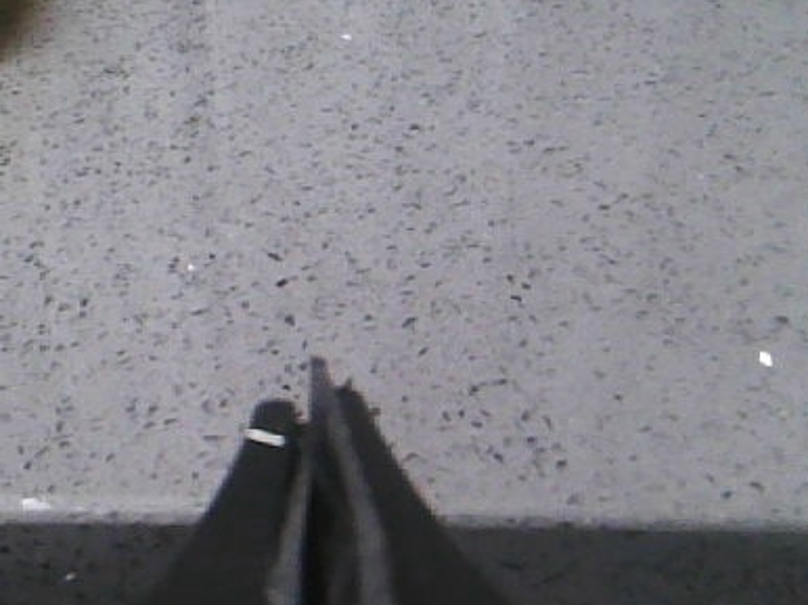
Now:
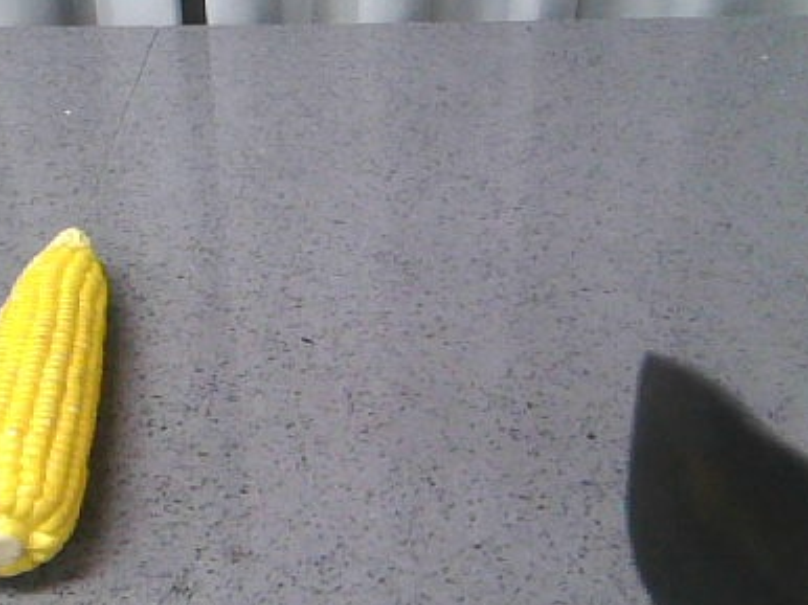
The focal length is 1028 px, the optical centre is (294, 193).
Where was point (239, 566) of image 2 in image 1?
[188, 54]
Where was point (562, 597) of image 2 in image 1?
[583, 68]
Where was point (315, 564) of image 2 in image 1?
[280, 51]
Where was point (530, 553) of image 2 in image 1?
[544, 38]
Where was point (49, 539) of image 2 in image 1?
out of view
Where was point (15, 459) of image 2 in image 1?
out of view
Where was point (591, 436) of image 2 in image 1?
out of view
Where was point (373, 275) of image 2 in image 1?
out of view
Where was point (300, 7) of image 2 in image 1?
out of view
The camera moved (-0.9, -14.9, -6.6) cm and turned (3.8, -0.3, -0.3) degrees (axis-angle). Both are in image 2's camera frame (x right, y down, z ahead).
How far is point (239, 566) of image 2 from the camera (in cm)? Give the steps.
Same point in image 1: (188, 54)
Lens distortion: small
Without the rotation = (188, 54) rotated by (-3.8, 0.3, 0.3) degrees = (195, 122)
Disparity in y = 122 - 566 = -444 px
Pixels from centre = 122 - 193 = -71 px
Depth = (focal length · move down - pixels from centre · move ahead) / disparity = (1028 · (-14.9) - (-71) · (-6.6)) / (-444) = (-15317.2 - 468.6) / (-444) = -15785.8 / (-444) = 35.6 cm
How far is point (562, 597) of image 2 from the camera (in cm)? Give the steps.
Same point in image 1: (583, 68)
Lens distortion: small
Without the rotation = (583, 68) rotated by (-3.8, 0.3, 0.3) degrees = (588, 138)
Disparity in y = 138 - 597 = -459 px
Pixels from centre = 138 - 193 = -55 px
Depth = (focal length · move down - pixels from centre · move ahead) / disparity = (1028 · (-14.9) - (-55) · (-6.6)) / (-459) = (-15317.2 - 363) / (-459) = -15680.2 / (-459) = 34.2 cm
